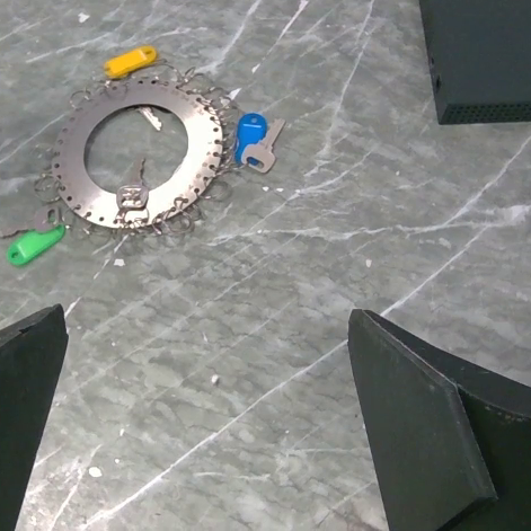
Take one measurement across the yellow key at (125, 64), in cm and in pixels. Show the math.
Actual size ≈ 4.8 cm
Opposite edges: (106, 73), (155, 51)
Size in the image = √((155 - 106)² + (73 - 51)²) = 54 px
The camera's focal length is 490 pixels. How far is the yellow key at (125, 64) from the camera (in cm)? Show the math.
Distance = focal length · actual size / size in the image = 490 · 4.8 / 54 = 43.6 cm
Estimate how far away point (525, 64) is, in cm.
35.4
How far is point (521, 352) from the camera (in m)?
0.304
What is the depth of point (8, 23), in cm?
47.2
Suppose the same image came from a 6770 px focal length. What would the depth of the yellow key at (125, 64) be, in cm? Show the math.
Distance = focal length · actual size / size in the image = 6770 · 4.8 / 54 = 601.8 cm
